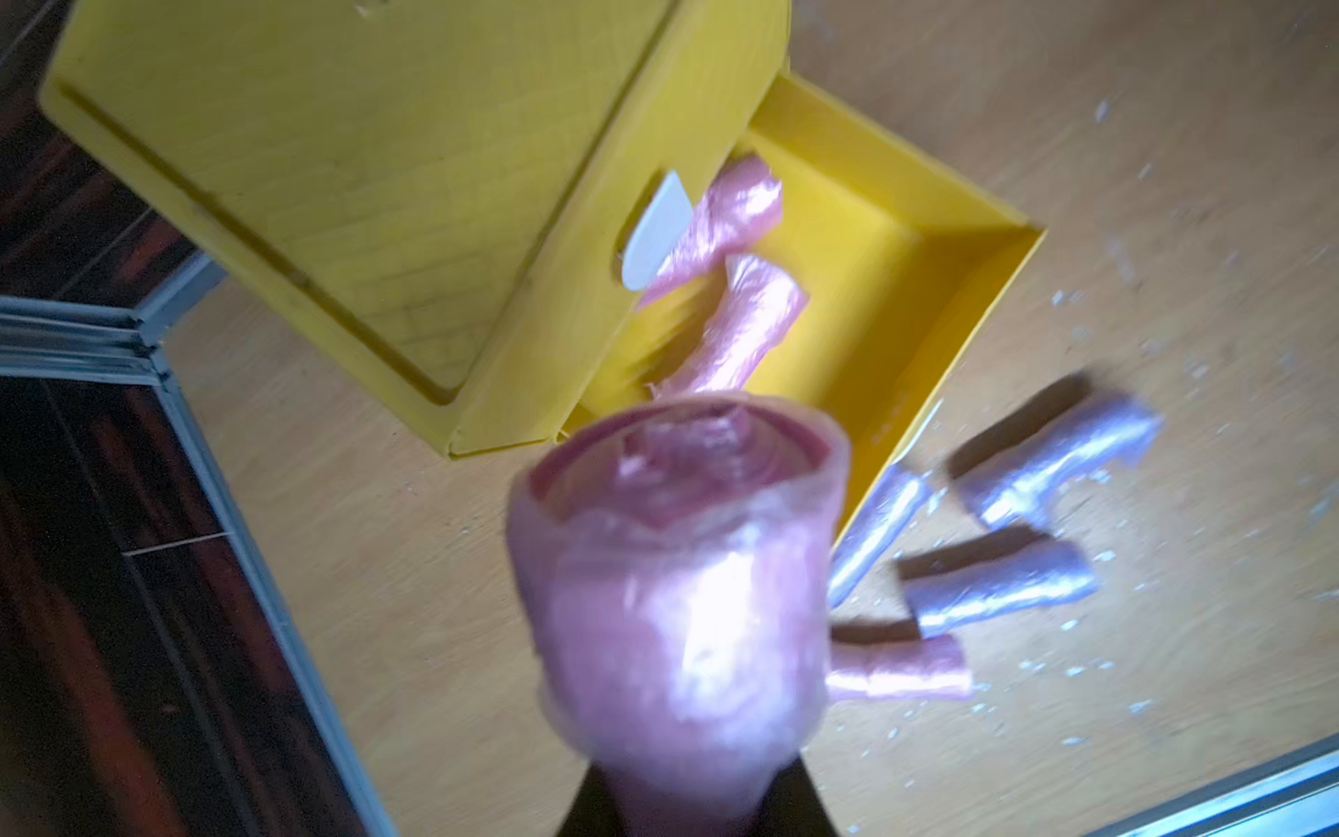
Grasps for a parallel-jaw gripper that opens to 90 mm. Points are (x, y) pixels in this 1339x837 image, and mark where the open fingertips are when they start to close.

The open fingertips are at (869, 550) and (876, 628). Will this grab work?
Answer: No

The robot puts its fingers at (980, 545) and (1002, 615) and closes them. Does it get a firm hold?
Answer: Yes

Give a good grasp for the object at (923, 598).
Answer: [[971, 536], [986, 629]]

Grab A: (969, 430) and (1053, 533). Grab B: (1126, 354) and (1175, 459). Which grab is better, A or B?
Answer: A

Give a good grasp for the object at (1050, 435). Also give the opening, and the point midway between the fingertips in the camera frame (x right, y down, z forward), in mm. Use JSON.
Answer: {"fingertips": [[1020, 420], [1069, 488]], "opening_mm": 52, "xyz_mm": [237, 18, 310]}

